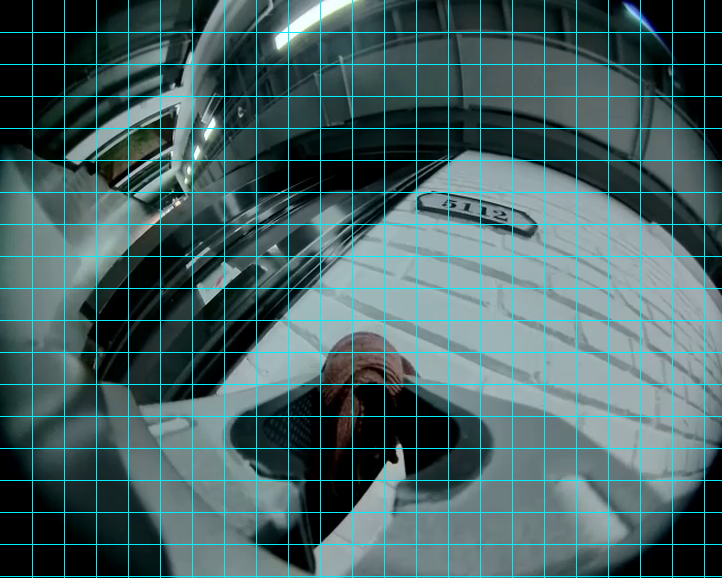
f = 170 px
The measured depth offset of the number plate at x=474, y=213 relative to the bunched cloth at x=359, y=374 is 22 centimetres.
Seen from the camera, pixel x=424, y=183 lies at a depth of 47 centimetres.
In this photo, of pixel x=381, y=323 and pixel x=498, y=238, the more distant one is pixel x=498, y=238.
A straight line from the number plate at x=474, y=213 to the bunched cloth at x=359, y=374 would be 37 centimetres long.
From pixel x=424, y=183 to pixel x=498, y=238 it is 33 centimetres.
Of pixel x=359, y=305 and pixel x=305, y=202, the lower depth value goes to pixel x=359, y=305.
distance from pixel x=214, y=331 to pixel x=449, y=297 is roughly 28 centimetres
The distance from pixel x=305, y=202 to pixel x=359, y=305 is 115 centimetres.
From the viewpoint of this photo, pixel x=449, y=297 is 19 centimetres away.
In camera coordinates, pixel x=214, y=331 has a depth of 16 centimetres.
